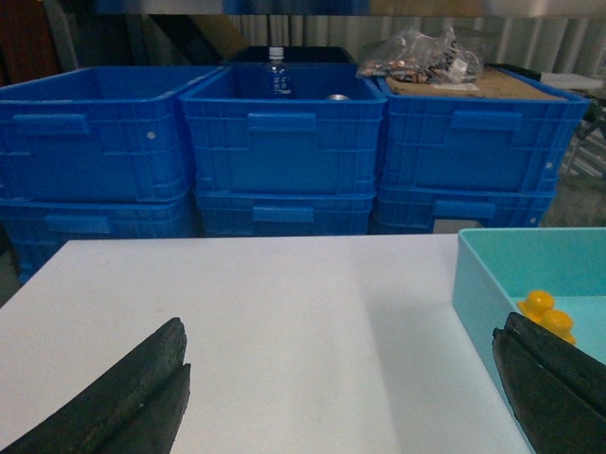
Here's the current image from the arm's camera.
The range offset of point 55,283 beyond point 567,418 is 44 cm.
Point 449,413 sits 35 cm from the camera.
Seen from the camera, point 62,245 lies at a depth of 64 cm.
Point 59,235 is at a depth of 63 cm.
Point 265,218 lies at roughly 65 cm from the camera.
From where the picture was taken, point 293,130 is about 58 cm away.
